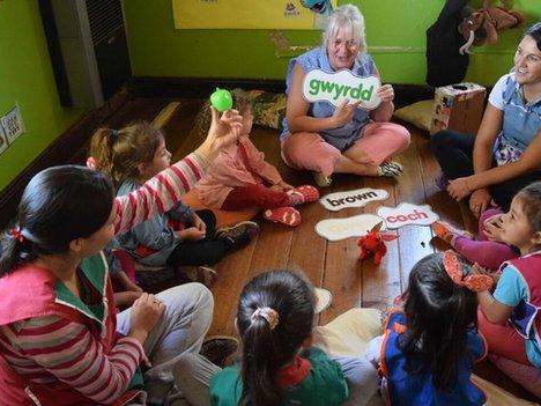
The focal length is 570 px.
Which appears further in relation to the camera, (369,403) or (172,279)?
(172,279)

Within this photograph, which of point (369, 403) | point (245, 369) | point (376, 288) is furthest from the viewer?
point (376, 288)

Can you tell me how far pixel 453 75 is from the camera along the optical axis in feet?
9.65

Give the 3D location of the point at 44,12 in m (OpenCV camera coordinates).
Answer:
(-1.01, -0.85, 2.55)

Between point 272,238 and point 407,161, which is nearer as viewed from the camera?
point 272,238

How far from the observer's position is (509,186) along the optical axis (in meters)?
2.15

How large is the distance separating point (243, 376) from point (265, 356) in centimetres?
6

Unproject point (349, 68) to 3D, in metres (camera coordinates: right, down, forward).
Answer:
(0.33, -0.57, 2.39)

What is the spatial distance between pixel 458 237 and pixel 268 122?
133 cm

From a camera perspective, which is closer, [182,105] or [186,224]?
[186,224]

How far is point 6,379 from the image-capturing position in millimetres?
1090

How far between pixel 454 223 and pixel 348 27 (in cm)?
89

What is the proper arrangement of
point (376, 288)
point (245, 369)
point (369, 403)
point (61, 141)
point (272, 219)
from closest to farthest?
point (245, 369)
point (369, 403)
point (376, 288)
point (272, 219)
point (61, 141)

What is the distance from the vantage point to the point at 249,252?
82.0 inches

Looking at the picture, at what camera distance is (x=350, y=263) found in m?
2.02

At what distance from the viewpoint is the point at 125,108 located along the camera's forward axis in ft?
10.8

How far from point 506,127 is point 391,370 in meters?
1.30

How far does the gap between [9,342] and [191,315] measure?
0.57 metres

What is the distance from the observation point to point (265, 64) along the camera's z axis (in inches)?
127

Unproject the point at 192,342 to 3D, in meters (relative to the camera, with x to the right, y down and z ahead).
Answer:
(-0.21, 0.37, 1.50)

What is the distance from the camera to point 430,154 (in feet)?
9.02

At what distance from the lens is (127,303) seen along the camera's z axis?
172 centimetres

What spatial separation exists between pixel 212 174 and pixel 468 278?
4.13 ft
